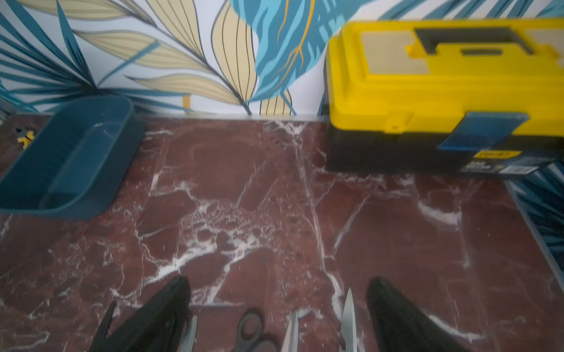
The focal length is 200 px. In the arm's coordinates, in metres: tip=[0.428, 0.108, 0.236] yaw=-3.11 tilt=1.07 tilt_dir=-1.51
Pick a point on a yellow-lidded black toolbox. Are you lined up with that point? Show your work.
Yellow-lidded black toolbox: pixel (427, 91)
Going straight down, the gripper lands at: (284, 308)
Gap right in the picture ≈ 0.164 m
Gap up in the picture ≈ 0.185 m
Picture right, in the arm's axes = (cos(yaw), sin(yaw)) = (cos(-3.11), sin(-3.11)) = (-1.000, -0.032)
Picture up, in the arm's axes = (-sin(yaw), cos(yaw)) = (0.032, -1.000)
Move = gap right · picture right + gap up · picture up = 0.164 · (-1.000, -0.032) + 0.185 · (0.032, -1.000) = (-0.158, -0.190) m
Target = tip + move = (0.428, 0.108) + (-0.158, -0.190) = (0.270, -0.082) m
Length of the move = √((-0.158)² + (-0.190)²) = 0.247 m
Lined up (within 0.02 m)? 0.247 ≥ 0.02, so no
